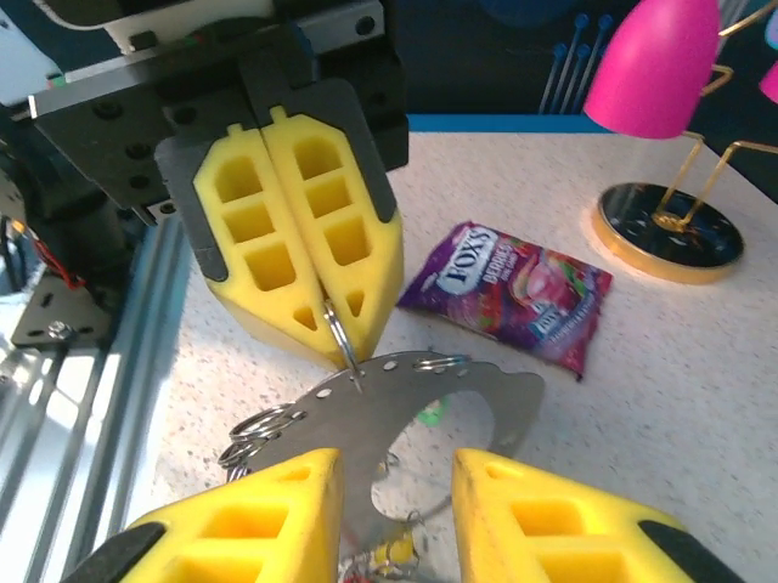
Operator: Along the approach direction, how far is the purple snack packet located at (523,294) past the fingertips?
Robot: 295 millimeters
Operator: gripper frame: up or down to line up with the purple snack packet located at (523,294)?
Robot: down
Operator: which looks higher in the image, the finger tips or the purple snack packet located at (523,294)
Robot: the purple snack packet located at (523,294)
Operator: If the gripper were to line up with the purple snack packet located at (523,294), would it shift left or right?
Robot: right
